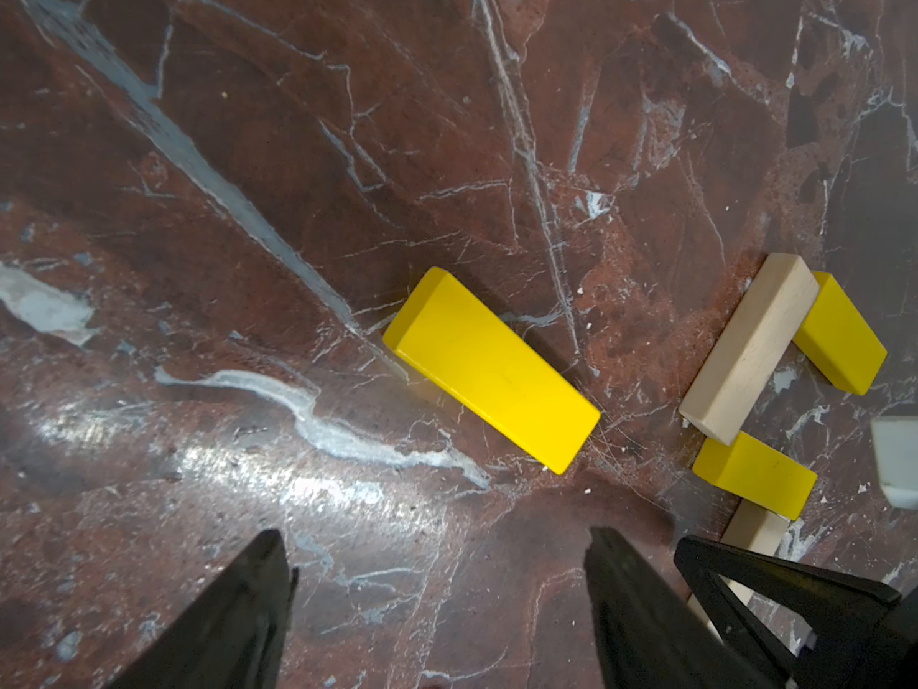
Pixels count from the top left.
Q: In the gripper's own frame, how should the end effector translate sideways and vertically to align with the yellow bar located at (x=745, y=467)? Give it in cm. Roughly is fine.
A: To line the gripper up with the yellow bar located at (x=745, y=467) in its own frame, it should move 16 cm right and 8 cm down.
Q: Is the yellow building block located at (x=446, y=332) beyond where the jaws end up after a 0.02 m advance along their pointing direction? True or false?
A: true
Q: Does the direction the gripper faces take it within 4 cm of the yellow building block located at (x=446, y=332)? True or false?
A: true
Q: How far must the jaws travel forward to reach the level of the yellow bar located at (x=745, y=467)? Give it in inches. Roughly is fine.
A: Close to 4 in.
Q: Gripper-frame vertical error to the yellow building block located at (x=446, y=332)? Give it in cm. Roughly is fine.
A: The TCP, moving up or down in the gripper frame to center on the yellow building block located at (x=446, y=332), needs to go 2 cm up.
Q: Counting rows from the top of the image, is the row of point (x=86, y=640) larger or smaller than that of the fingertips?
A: The row number is larger for point (x=86, y=640).
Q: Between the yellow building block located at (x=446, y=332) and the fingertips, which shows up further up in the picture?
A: The yellow building block located at (x=446, y=332) is further up in the picture.
